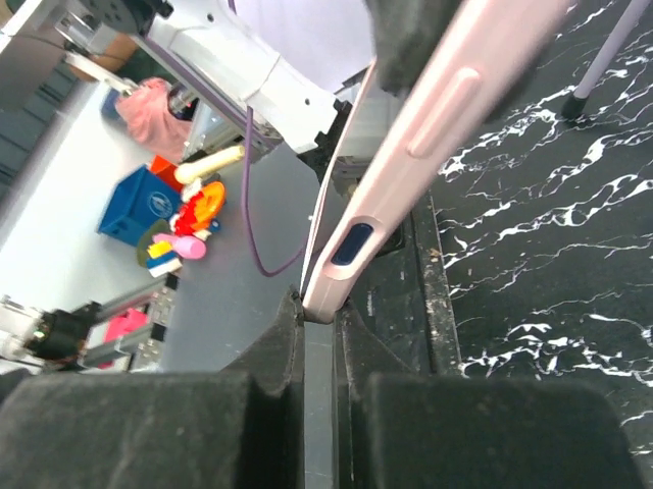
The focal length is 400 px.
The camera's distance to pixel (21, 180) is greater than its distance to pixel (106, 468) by 81.3 inches.
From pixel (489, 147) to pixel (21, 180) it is 95.9 inches.
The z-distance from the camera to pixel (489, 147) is 19.1 inches.
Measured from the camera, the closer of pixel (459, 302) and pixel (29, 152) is pixel (459, 302).
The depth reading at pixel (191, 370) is 25.1 inches.
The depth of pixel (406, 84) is 2.6 inches.
